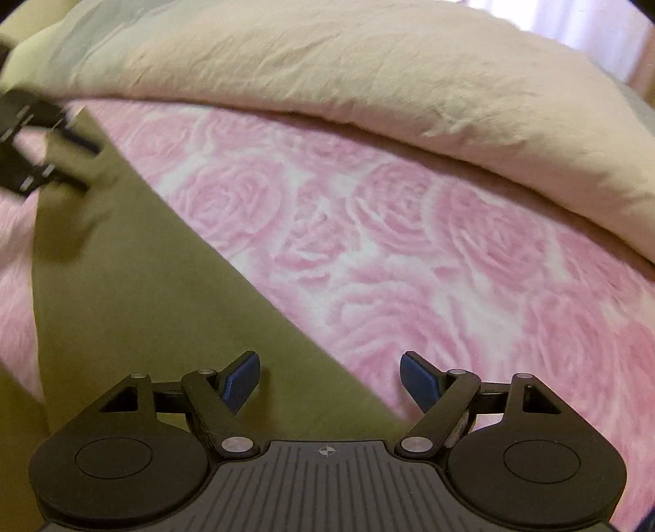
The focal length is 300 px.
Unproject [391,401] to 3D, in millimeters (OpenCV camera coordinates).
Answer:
(35, 66, 157)

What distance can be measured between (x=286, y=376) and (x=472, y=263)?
0.150 metres

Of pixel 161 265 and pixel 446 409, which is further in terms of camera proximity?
pixel 161 265

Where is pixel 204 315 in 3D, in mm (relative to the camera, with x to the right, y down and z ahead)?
(-76, 21, 176)

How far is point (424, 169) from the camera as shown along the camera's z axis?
0.251m

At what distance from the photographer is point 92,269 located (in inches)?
7.44

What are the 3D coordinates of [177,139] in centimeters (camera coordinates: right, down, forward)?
(-16.0, -15.1, 27.0)

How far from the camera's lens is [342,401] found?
0.504 ft

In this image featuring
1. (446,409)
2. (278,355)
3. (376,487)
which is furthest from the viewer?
(278,355)

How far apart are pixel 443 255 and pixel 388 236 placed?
0.138 feet

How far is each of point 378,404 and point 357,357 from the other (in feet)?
0.099

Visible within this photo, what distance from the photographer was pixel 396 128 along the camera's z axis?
25.2 centimetres

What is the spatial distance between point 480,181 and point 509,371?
176 mm

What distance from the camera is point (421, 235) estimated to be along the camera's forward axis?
0.705ft

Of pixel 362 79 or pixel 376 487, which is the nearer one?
pixel 376 487

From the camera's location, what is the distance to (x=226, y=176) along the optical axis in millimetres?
240

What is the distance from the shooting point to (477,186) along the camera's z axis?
0.245 meters

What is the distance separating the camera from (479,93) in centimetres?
20.2

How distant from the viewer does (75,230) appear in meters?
0.207

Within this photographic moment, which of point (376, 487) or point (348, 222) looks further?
point (348, 222)

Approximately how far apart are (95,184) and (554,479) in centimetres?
37.0

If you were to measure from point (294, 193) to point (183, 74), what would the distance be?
0.255 meters

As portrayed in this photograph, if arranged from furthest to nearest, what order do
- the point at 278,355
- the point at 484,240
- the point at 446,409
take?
the point at 484,240, the point at 278,355, the point at 446,409
